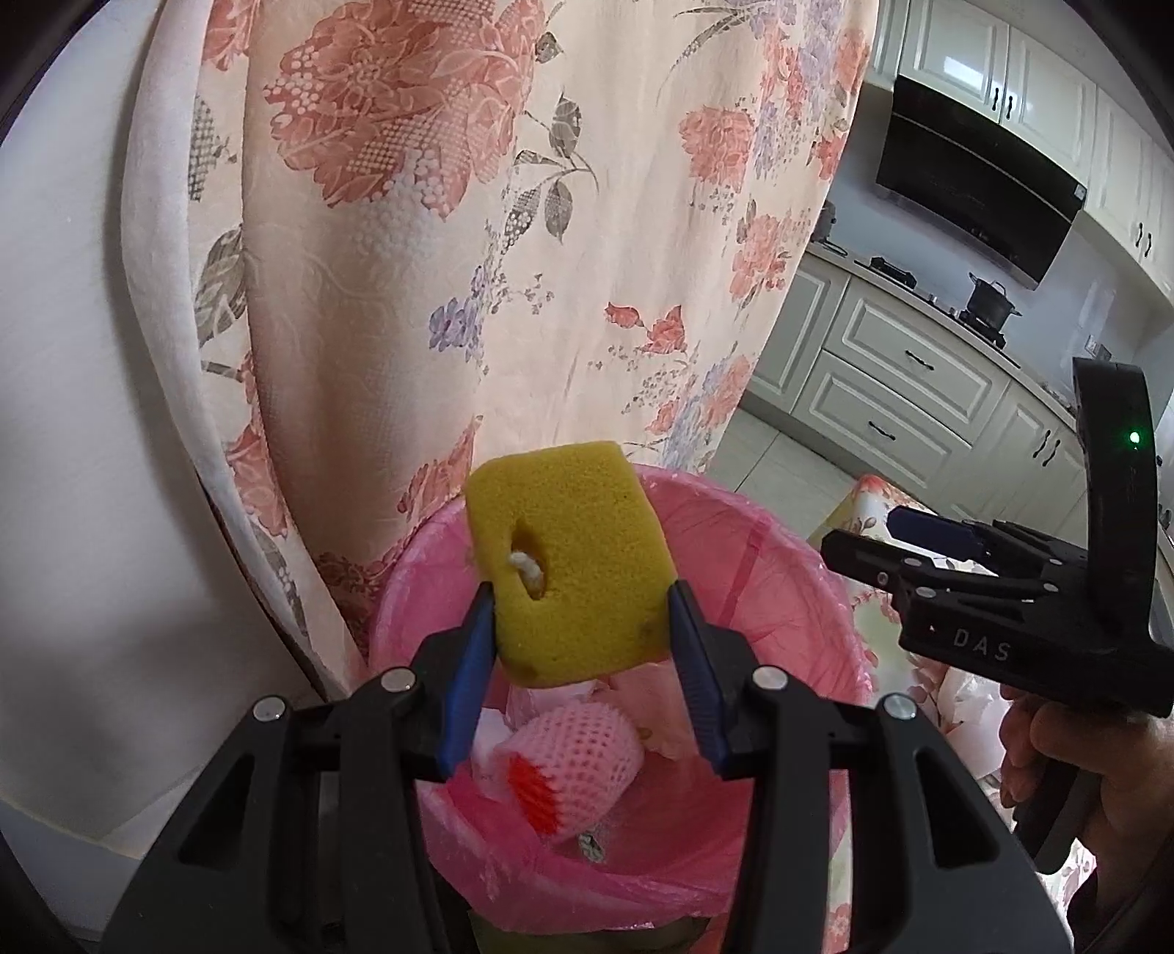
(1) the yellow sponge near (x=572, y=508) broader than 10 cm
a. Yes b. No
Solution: b.
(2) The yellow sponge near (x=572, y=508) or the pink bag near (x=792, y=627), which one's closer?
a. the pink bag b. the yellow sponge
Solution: b.
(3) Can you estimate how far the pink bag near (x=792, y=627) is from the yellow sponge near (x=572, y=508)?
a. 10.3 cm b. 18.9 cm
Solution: b.
